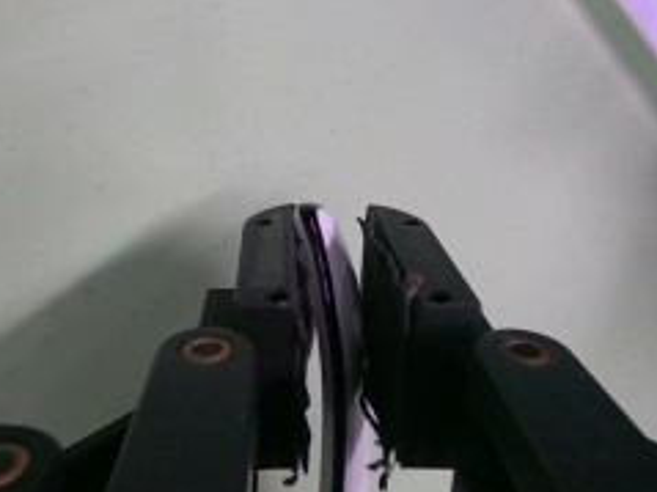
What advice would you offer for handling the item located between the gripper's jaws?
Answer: It should be held gently but securely, as its smooth, glossy surface may slip or become scratched.
From this vantage point, how far off is the spot at pixel (169, 12) in metres? Round it.
Answer: ~0.13 meters
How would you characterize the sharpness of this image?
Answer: Rather soft and slightly blurry.
the depth at the point near (333, 309) in metres? Round it.
Answer: ~0.09 meters
How far away from the viewer does the spot at pixel (4, 278) sit in metres? Round it.
Answer: ~0.09 meters
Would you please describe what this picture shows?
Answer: The picture shows a black two-jaw gripper with worn, frayed inner pads around a slender, shiny, curved object, above a plain pale surface.
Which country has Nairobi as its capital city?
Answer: Nairobi is the capital city of Kenya.
